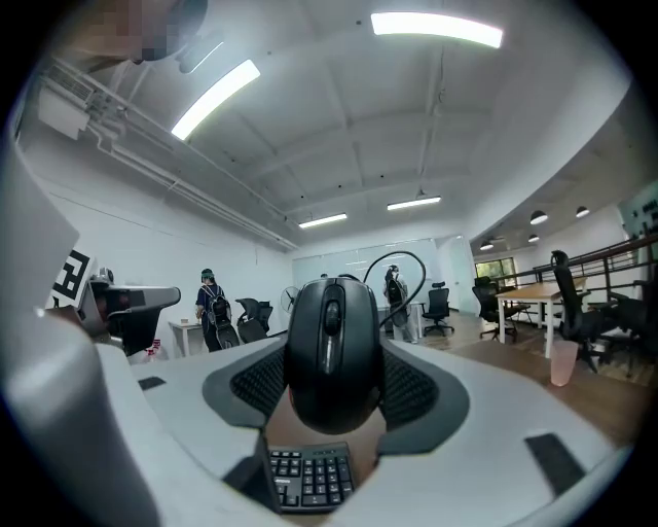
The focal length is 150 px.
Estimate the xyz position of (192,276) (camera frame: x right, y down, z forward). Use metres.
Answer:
(-2.530, 0.228, 2.241)

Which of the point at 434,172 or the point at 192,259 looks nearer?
the point at 192,259

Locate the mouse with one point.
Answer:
[331, 349]

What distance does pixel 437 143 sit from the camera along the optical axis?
2346mm

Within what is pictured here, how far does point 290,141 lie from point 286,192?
1551 mm

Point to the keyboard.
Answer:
[311, 478]

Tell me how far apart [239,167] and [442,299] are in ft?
17.219

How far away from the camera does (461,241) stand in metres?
3.617

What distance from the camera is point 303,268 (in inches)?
196.86

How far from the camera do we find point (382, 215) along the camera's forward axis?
443.4cm

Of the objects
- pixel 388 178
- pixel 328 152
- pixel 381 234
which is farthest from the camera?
pixel 381 234

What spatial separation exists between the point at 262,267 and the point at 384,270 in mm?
3331

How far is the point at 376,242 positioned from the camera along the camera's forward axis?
14.295ft

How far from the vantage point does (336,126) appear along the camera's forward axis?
216.7cm

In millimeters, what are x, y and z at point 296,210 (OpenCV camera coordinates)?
(-1033, -1516, 4230)

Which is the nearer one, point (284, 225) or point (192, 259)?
point (192, 259)

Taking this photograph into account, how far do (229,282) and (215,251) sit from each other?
0.726m

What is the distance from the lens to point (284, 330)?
4327 mm

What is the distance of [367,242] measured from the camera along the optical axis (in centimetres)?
444.7
